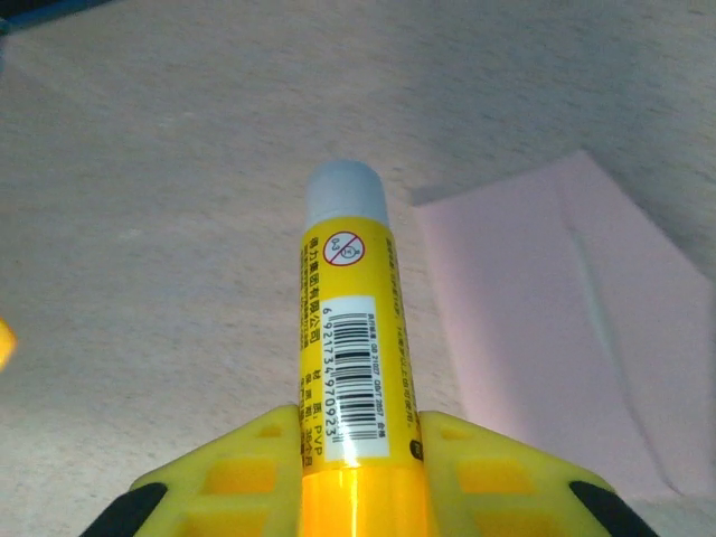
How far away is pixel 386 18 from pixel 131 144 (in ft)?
0.996

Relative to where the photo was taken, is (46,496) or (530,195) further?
(46,496)

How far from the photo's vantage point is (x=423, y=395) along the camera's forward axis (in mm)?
314

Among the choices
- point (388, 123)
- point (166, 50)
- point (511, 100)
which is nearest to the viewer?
point (511, 100)

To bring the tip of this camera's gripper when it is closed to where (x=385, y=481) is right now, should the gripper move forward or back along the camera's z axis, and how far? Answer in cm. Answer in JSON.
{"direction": "back", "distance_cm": 1.8}

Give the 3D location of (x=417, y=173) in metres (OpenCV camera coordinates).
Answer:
(0.046, -0.078, 0.346)

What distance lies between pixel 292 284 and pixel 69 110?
0.401m

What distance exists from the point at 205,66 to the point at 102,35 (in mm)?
191

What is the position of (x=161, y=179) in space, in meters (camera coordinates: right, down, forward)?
(-0.205, -0.097, 0.452)

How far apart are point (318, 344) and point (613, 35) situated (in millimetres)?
341

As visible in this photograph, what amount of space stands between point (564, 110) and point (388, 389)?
0.987 feet

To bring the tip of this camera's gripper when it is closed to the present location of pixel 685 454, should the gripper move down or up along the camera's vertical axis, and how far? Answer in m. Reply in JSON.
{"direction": "down", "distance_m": 0.071}

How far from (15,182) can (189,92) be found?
11.24 inches

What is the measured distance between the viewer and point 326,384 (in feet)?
0.280

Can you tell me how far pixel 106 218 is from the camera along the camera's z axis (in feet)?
1.556

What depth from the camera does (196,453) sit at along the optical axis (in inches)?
2.84

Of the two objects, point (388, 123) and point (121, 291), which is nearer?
point (388, 123)

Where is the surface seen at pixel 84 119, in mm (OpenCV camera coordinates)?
(-330, -185, 520)

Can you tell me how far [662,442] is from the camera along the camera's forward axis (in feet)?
0.843

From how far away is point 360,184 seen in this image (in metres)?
0.114

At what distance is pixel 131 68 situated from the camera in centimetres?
50.2

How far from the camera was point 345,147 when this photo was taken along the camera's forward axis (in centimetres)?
37.5

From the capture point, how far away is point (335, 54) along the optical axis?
0.396 m

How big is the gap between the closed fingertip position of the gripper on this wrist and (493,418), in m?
0.229

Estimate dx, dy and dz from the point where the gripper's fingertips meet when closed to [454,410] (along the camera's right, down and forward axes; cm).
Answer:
(6.5, 6.1, 21.2)

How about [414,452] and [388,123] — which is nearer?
[414,452]

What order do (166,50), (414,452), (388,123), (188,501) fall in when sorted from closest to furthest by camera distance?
1. (188,501)
2. (414,452)
3. (388,123)
4. (166,50)
